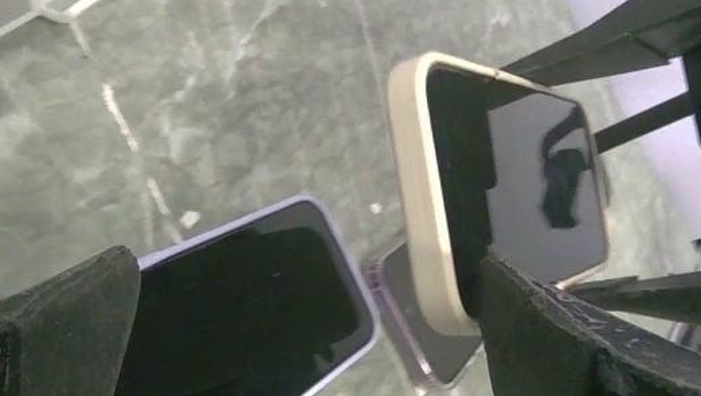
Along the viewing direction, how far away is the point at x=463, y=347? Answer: approximately 0.303m
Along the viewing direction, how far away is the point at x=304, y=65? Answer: approximately 0.315m
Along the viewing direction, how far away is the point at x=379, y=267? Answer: approximately 0.281m
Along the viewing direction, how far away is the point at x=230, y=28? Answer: approximately 0.286m
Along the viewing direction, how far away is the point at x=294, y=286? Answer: approximately 0.241m
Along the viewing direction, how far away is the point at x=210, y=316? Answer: approximately 0.210m
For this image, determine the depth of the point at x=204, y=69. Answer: approximately 0.265m
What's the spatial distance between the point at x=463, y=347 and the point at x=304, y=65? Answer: approximately 0.172m
